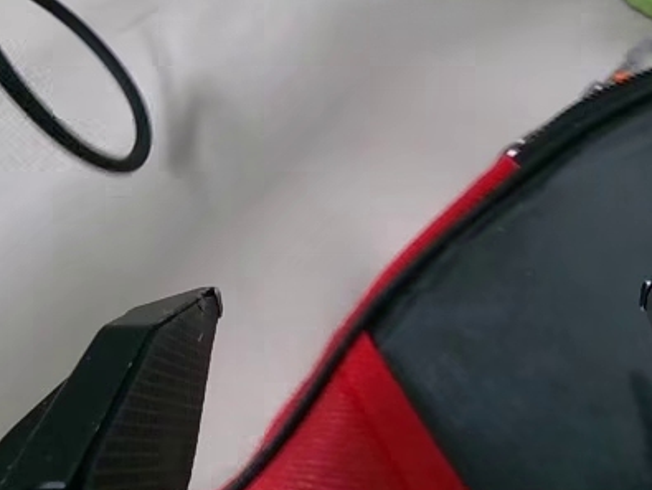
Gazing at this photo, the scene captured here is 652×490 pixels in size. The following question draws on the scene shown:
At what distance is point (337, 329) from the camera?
0.560 feet

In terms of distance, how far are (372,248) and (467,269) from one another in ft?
0.112

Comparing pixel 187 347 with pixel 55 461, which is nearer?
pixel 55 461

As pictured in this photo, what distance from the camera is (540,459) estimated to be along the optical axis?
0.422ft

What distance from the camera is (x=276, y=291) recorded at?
18.5 centimetres

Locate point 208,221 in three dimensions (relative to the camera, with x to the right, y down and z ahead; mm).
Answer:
(-37, -7, 209)

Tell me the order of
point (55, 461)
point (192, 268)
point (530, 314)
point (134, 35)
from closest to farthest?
point (55, 461) < point (530, 314) < point (192, 268) < point (134, 35)

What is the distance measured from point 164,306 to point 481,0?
0.186 meters

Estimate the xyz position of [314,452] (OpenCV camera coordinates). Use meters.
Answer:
(-0.002, 0.045, 0.141)

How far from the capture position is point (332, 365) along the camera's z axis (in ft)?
0.502

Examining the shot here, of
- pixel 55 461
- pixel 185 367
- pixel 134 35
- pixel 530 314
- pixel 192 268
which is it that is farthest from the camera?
pixel 134 35

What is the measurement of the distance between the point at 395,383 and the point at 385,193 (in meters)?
0.068

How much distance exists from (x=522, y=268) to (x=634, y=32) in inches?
4.03

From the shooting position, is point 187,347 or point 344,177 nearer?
point 187,347

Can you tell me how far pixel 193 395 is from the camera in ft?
0.303

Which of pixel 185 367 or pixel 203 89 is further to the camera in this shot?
pixel 203 89

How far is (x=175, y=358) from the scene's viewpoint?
0.277 ft

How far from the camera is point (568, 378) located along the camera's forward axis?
135mm

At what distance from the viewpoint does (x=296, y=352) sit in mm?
171

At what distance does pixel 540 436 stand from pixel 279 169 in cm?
12.0

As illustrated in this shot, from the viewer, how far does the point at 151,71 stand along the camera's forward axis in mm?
267

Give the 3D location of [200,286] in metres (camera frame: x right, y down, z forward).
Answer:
(-0.037, 0.012, 0.195)
